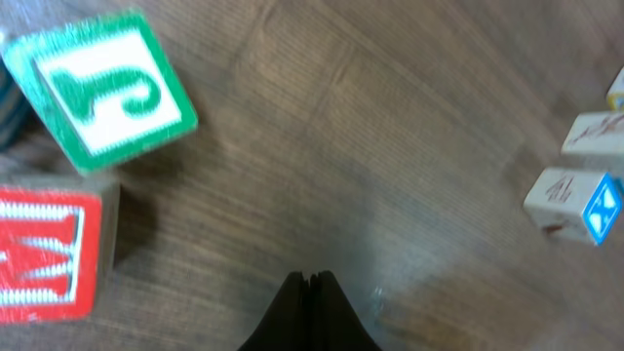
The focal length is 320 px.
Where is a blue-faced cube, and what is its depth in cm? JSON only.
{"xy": [572, 203], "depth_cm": 16.6}
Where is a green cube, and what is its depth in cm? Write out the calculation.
Pixel: (90, 67)
Endpoints: (41, 118), (164, 52)
Apparent size = √((164 − 41)² + (118 − 52)²) = 140 px
True size ≈ 3.0 cm
Distance = focal length × true size ÷ apparent size = 320 × 3.0 ÷ 140 = 6.9 cm
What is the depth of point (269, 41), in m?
0.117
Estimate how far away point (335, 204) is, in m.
0.135
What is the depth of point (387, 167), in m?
0.144
